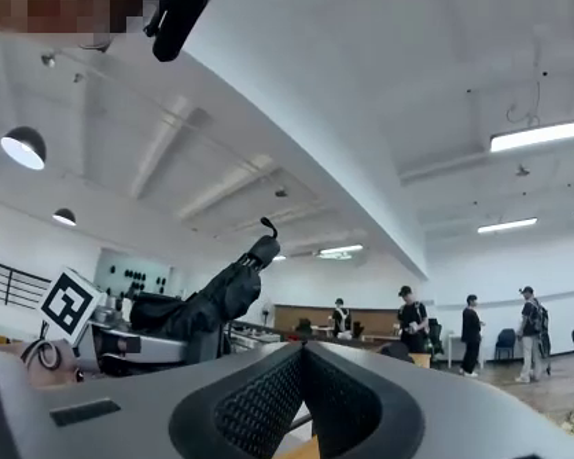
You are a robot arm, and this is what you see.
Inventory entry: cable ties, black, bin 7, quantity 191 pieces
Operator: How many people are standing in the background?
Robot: Four people
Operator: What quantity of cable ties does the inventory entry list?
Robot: 191 pieces
Operator: distance camera the spot at (317, 124)
(in feet) Roughly is fine. Reply in plain English.
Robot: Approximately 4 ft.
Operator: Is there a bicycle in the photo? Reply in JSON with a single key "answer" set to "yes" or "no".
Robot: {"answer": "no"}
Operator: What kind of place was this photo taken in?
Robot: It was taken in a large indoor room with white walls and a high white ceiling.
